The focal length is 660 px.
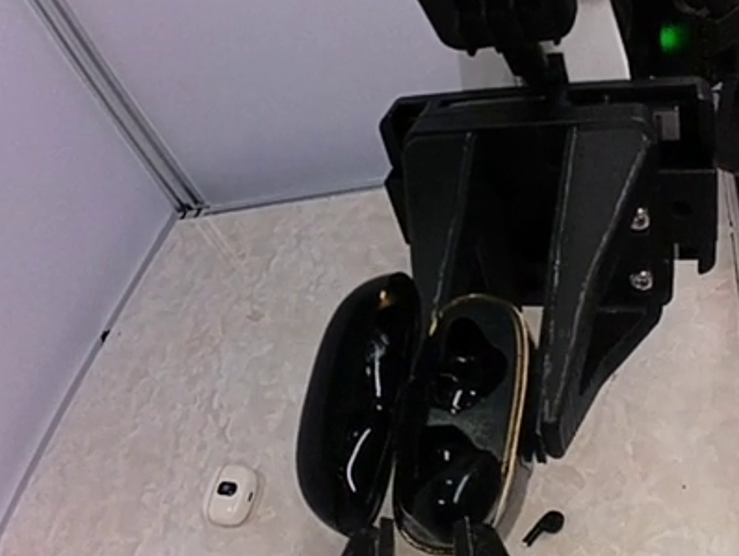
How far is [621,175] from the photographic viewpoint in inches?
5.66

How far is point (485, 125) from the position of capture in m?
0.169

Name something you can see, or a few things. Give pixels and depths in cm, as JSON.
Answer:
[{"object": "black charging case", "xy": [429, 419], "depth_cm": 12.8}]

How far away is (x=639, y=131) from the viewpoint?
0.147m

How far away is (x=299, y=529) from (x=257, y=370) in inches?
7.23

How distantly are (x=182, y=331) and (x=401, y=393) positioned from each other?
0.630 m

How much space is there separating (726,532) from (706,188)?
28.4 centimetres

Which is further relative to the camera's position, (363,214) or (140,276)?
(140,276)

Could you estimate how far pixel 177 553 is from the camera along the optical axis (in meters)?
0.515

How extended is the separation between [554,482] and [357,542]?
372mm

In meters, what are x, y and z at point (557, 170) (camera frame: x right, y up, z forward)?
(0.050, 0.028, 0.167)

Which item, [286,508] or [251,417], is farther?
[251,417]

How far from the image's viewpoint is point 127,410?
0.673 m

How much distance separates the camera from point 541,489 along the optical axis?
0.424 m

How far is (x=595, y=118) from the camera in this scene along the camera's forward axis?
15.7 centimetres

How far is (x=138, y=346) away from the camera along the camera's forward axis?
73.9 cm

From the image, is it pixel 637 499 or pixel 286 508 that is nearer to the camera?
pixel 637 499

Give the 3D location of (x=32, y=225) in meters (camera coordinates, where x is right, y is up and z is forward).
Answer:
(-0.417, 0.057, 0.738)
